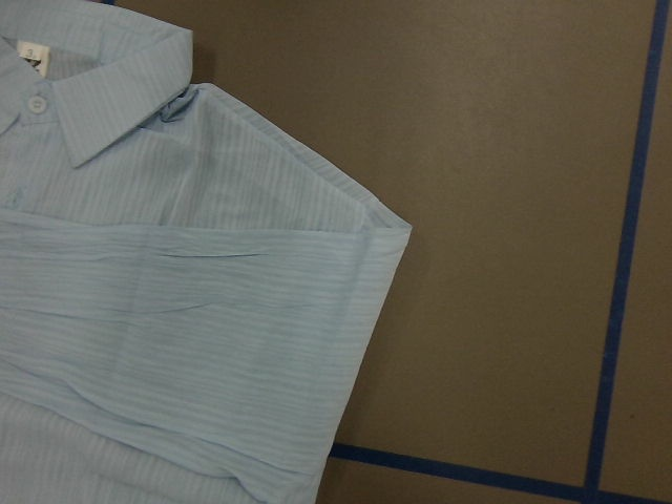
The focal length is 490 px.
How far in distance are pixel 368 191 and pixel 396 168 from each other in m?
0.026

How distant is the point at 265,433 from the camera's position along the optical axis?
0.317 metres

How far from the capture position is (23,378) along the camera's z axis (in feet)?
1.066

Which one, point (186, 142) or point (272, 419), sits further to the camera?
point (186, 142)

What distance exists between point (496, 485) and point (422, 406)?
0.070 meters

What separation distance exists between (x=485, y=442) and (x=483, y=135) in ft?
0.691

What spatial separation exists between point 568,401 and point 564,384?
0.037ft

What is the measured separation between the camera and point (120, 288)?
1.089 feet

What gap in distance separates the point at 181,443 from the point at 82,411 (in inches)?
2.73

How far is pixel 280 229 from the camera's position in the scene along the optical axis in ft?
1.103

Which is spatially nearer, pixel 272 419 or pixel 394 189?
pixel 272 419

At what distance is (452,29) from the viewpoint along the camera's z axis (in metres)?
0.351

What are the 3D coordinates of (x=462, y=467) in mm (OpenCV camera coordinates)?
(83, 145, 323)

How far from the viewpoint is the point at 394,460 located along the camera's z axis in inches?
12.72

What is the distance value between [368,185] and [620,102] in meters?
0.190

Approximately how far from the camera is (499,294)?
333 millimetres

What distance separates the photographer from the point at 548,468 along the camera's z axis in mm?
323

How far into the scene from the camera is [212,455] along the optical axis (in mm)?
317

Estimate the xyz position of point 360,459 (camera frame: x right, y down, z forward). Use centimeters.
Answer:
(1.5, 13.9, 32.3)

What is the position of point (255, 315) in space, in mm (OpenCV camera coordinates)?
(-56, 44, 330)
